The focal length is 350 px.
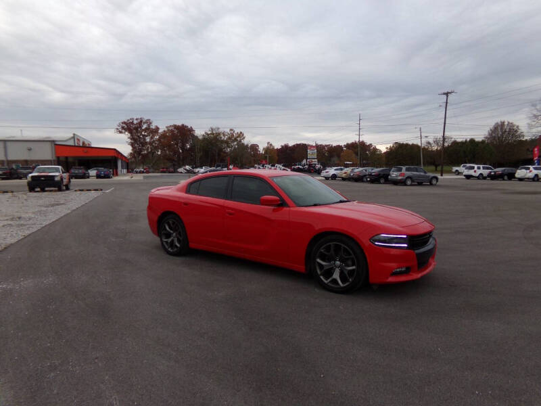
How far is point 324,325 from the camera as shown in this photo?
3434 mm

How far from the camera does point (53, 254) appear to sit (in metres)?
6.21

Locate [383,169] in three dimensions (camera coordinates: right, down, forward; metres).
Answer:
(11.68, -3.47, 36.00)

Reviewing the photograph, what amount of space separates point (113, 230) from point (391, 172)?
2822 centimetres

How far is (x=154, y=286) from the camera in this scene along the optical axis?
4.55 metres

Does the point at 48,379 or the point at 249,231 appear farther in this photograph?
the point at 249,231

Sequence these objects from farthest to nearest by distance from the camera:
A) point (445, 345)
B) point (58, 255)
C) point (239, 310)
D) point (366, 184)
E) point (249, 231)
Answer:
point (366, 184) > point (58, 255) > point (249, 231) > point (239, 310) > point (445, 345)

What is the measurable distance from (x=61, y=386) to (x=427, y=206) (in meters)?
13.8

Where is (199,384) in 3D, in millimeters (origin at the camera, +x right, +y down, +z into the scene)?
(-511, 1314, 2510)

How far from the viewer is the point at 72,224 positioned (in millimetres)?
9367

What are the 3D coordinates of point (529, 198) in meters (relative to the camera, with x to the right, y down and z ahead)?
(12.47, -0.21, 16.69)

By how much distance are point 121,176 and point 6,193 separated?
4221 cm

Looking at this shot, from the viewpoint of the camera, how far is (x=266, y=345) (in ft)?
10.0

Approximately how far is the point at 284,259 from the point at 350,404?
241 centimetres

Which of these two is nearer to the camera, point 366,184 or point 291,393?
point 291,393

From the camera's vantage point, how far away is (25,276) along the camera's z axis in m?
4.94

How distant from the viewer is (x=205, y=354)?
291cm

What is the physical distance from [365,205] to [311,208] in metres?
1.00

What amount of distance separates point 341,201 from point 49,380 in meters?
4.05

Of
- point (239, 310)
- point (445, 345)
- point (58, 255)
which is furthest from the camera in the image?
point (58, 255)

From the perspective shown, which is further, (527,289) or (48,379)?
(527,289)

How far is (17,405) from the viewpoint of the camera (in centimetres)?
228

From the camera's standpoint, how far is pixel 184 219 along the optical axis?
5.77 meters
